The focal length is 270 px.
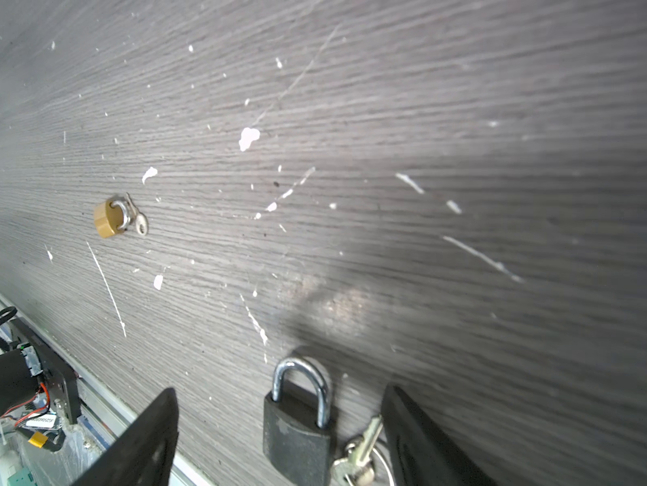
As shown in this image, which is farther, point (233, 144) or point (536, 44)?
point (233, 144)

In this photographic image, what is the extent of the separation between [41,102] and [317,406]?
29.2 centimetres

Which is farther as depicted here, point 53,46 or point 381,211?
point 53,46

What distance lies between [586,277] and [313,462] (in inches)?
4.11

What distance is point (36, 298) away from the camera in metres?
0.278

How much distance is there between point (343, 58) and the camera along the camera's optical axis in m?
0.089

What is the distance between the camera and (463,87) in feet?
0.255

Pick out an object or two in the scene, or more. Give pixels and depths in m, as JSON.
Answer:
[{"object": "black padlock", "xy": [297, 437], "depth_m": 0.108}]

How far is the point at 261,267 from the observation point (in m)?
0.117

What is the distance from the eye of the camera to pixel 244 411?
0.138 m

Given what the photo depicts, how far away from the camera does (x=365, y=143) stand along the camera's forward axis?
0.090 metres

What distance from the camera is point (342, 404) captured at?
0.364 feet

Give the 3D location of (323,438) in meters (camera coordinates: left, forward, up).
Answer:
(0.001, 0.105, -0.071)

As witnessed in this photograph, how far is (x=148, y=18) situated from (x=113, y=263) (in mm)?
145

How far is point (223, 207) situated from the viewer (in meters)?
0.121

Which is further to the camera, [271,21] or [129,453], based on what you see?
[271,21]

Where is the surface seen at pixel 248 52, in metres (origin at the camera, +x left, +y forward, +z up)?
(0.029, 0.102, 0.069)

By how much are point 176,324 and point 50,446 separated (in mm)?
288
